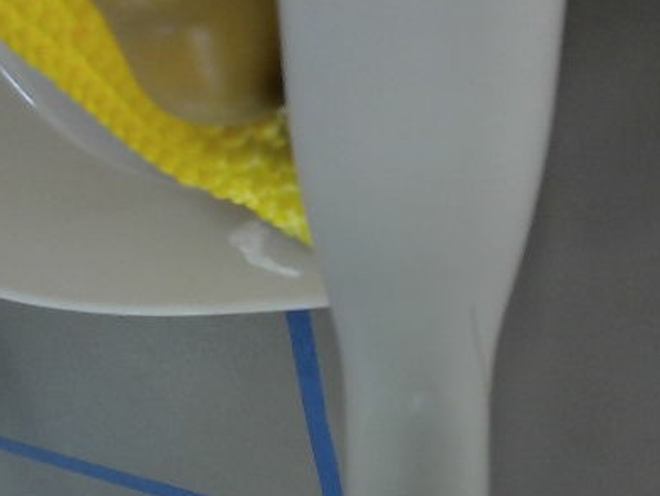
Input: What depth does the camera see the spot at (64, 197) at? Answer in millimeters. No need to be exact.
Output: ~238 millimeters
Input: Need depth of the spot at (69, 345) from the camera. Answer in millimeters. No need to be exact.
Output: ~349 millimeters
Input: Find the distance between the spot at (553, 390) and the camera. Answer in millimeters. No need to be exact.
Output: ~234 millimeters
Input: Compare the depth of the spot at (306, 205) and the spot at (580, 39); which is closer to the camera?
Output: The spot at (306, 205)
